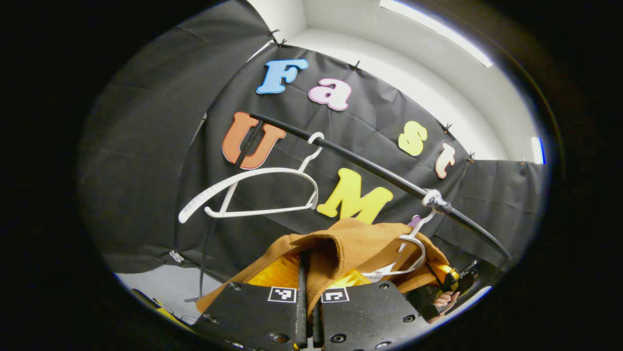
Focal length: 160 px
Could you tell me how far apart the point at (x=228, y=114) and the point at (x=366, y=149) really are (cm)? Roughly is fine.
75 cm

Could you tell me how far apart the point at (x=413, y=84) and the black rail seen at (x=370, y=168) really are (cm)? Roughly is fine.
111 cm

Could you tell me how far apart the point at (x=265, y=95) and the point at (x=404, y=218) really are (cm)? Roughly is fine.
109 cm

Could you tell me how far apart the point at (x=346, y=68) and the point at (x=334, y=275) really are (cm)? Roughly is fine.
104 cm

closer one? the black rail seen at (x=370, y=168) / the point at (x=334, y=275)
the point at (x=334, y=275)

